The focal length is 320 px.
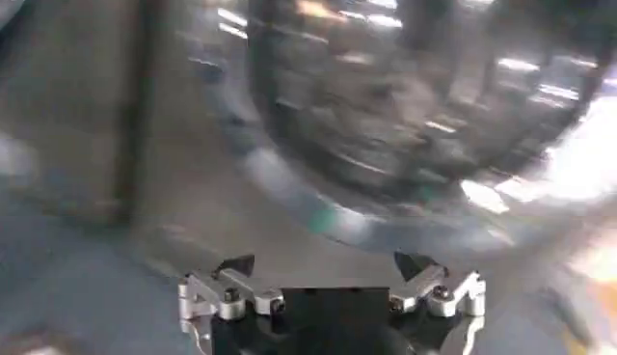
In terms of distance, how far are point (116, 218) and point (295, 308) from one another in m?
0.658

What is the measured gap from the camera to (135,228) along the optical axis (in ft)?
2.166

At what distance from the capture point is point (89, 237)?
624 mm

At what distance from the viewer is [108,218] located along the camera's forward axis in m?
0.660

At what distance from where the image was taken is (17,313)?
1.541ft

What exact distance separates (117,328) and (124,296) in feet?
0.202

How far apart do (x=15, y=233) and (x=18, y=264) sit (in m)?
0.073

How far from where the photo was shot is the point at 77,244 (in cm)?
60.2

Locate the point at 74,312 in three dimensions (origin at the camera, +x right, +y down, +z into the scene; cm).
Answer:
(-38.0, 20.5, 50.5)

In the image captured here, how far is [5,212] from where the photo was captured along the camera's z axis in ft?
1.932

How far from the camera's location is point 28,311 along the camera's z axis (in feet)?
1.571

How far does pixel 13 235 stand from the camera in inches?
22.07

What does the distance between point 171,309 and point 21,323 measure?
0.669 feet

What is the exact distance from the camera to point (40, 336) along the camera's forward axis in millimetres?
459

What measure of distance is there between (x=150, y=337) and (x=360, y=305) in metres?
0.519

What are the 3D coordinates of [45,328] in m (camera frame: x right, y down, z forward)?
(-0.396, 0.214, 0.470)

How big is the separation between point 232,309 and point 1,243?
0.646 meters

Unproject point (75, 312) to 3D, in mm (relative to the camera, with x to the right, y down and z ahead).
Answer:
(-379, 205, 505)
